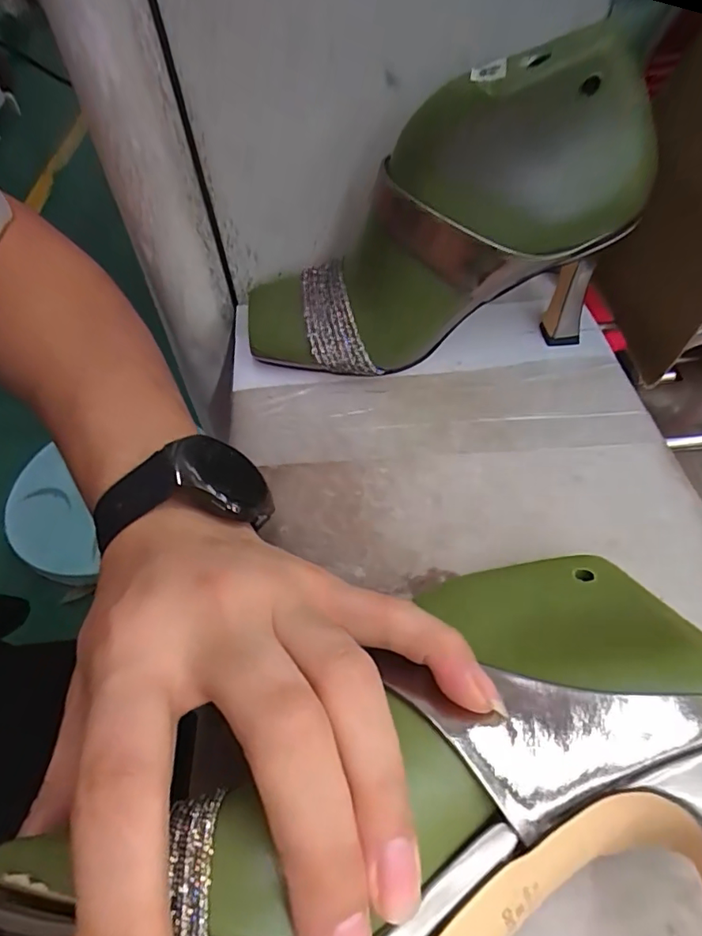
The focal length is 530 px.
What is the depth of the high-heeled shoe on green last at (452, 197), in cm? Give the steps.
Edges: (249, 336), (647, 92)
Real span ~ 25.9 cm
Span in the image = sqrt((647 - 249)**2 + (336 - 92)**2) = 467 px
Distance from the camera = focal length * real span / span in the image = 530 * 25.9 / 467 = 29.4 cm
